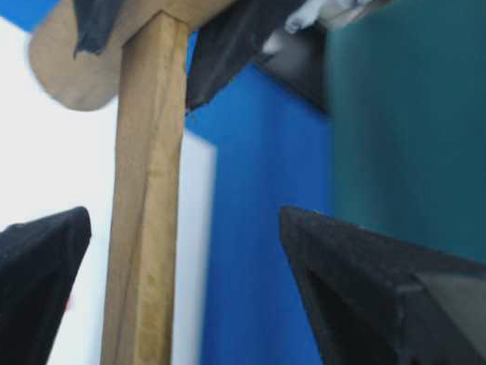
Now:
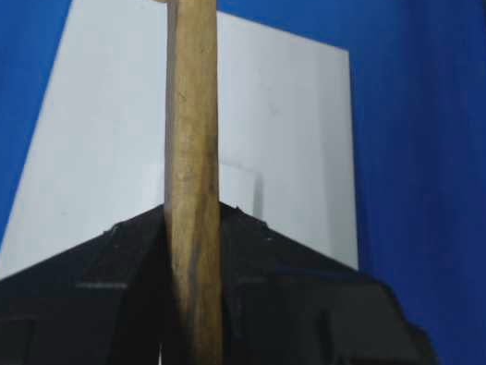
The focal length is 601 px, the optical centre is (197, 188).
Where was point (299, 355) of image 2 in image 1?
on the gripper
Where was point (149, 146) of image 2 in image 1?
[20, 202]
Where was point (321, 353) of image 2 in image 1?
on the gripper
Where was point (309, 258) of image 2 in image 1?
on the gripper
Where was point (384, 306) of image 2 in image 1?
on the gripper
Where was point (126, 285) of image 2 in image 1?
on the gripper
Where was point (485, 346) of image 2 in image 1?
out of view
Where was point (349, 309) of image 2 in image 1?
on the gripper
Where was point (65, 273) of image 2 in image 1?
on the gripper
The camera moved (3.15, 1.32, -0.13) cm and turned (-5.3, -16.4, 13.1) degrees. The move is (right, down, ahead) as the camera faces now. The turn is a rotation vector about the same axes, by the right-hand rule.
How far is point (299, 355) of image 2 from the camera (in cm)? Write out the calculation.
Match in image 1: it moves with the camera, so can't triangulate
Depth by eye ~ 6.8 cm
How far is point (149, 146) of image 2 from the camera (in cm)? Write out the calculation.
Match in image 1: (20, 202)
Lens distortion: small
Corrected for the turn = (20, 202) rotated by (5.3, 16.4, -13.1) degrees = (197, 166)
Shift in x = 197 - 149 = 48 px
Pixels from centre = 197 - 197 = 0 px
Depth = (focal length * move right - pixels from centre * move ahead) / shift = (601 * 3.15 - 0 * (-0.13)) / 48 = (1893.15 - 0) / 48 = 1893.15 / 48 = 39.4 cm
